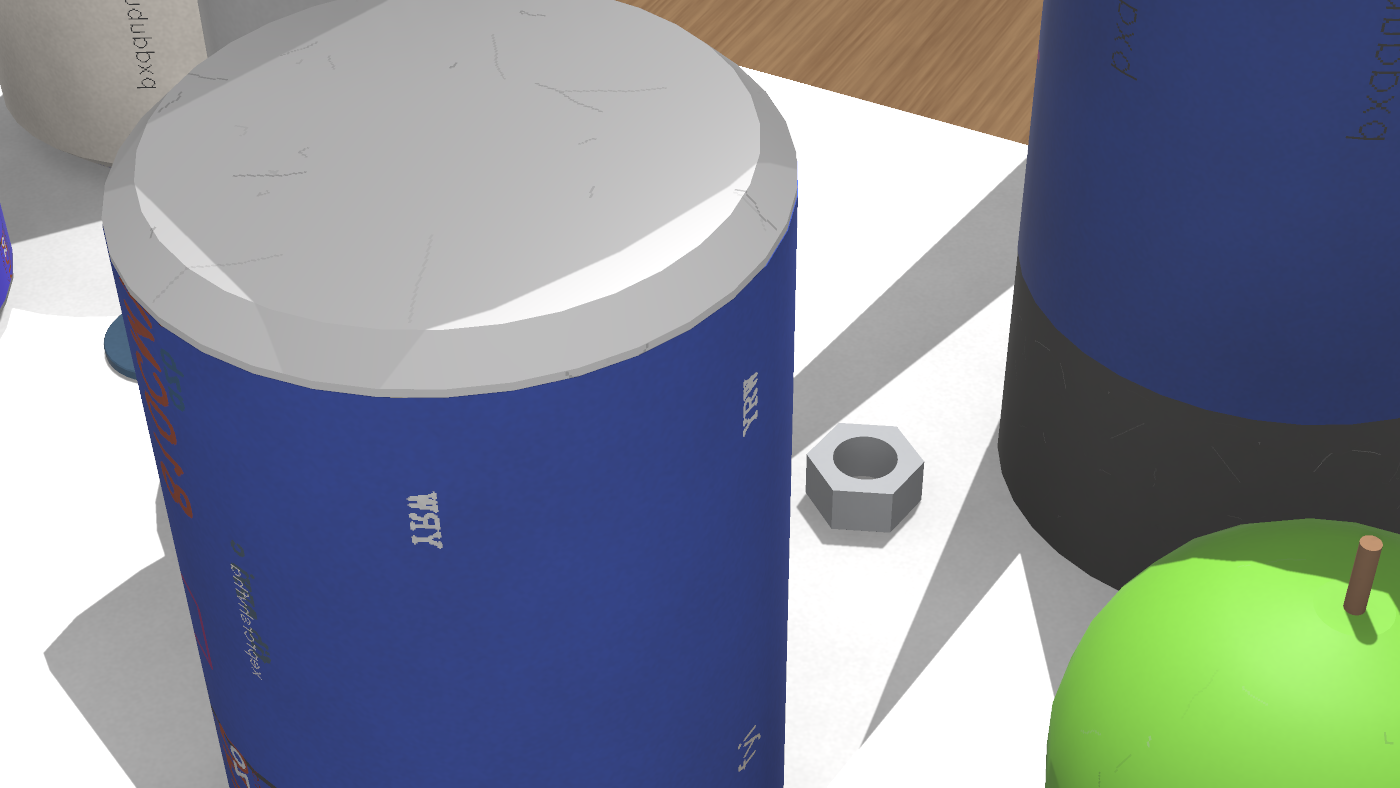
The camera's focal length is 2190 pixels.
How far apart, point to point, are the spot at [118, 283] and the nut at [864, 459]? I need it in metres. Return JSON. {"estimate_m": 0.156}
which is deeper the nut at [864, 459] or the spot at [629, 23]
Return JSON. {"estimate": "nut at [864, 459]"}
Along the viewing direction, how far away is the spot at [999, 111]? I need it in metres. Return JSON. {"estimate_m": 1.632}
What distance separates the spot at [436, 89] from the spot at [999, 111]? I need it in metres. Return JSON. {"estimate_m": 1.425}
